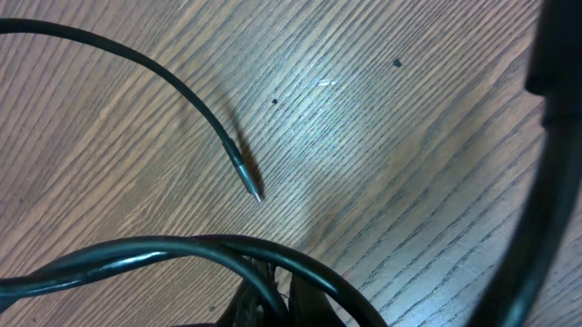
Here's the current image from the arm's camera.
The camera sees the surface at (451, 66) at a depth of 160 millimeters.
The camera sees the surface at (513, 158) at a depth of 156 millimeters.
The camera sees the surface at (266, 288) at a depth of 70 millimeters.
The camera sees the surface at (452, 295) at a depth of 168 millimeters.
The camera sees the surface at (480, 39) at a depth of 156 millimeters.
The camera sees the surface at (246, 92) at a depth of 186 millimeters.
